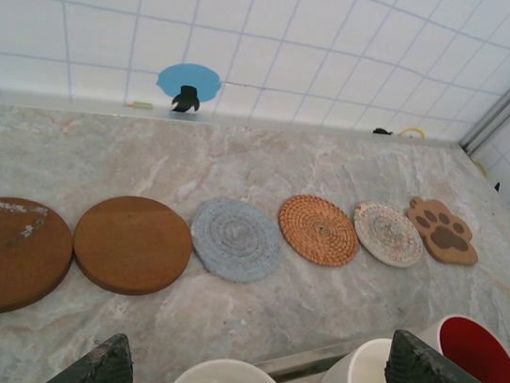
If the gripper stays where it is, which is closer to its fingertips, the grey-blue coaster at column 235, row 237 or the brown coaster at column 317, row 228?
Answer: the grey-blue coaster
Would getting the brown coaster at column 317, row 228 to the scratched coaster at column 13, row 241 involve moving it closer to the camera or farther from the camera?
Answer: closer
Would the scratched coaster at column 13, row 241 need to move right or left in this photo to end up aligned with the gripper?
Answer: right
